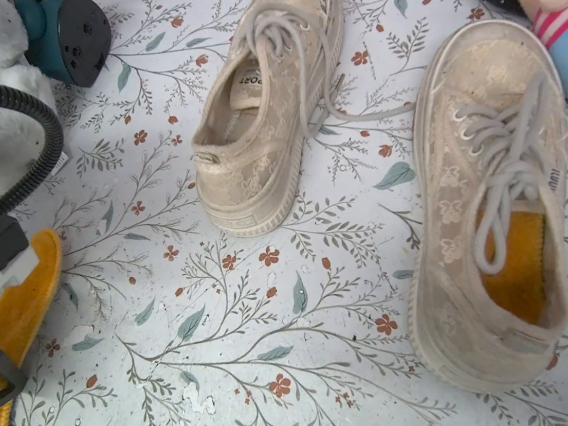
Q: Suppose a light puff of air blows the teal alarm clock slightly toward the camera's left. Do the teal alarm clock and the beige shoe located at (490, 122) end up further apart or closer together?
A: further apart
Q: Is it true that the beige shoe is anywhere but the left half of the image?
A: yes
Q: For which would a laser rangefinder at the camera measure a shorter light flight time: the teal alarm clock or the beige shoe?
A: the beige shoe
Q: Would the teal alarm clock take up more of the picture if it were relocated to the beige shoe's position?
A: yes
